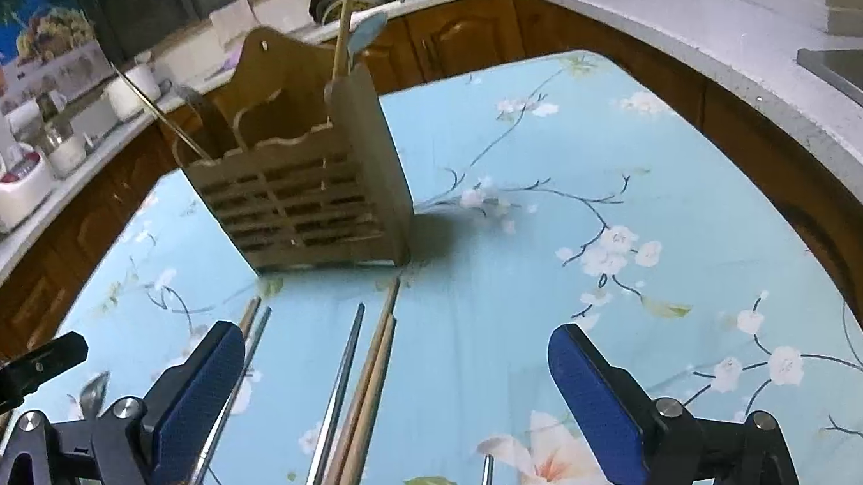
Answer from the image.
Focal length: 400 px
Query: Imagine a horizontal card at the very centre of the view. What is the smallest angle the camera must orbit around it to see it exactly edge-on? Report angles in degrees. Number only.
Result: 41
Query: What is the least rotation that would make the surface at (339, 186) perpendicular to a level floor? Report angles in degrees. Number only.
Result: 0
